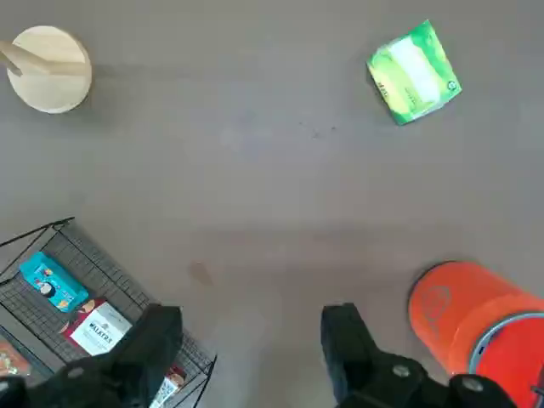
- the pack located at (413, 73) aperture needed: 4.6 inches
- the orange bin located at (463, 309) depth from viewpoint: 19.0 inches
